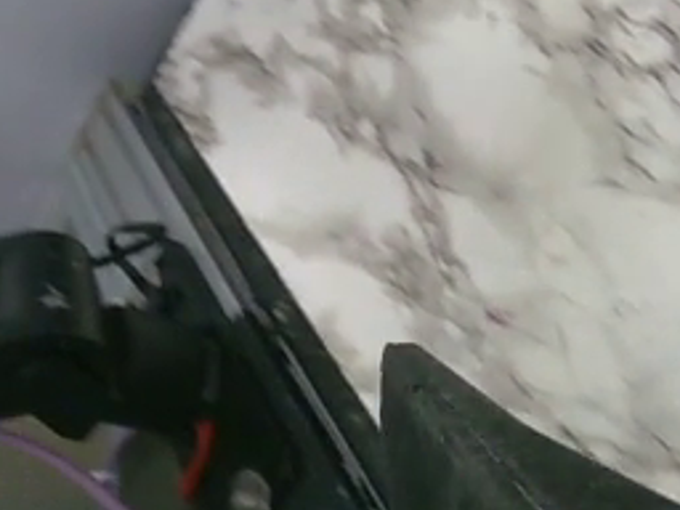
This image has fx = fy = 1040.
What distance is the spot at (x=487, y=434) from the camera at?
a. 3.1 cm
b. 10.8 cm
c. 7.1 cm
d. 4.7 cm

b

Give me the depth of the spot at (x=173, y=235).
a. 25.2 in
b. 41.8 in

a

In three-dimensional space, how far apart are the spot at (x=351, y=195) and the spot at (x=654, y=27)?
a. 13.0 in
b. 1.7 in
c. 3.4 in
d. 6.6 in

d

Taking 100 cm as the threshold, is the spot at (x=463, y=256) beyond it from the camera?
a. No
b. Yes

a

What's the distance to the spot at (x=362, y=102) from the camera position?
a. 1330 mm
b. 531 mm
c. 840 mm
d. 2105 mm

b

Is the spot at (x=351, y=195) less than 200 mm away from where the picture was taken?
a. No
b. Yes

a

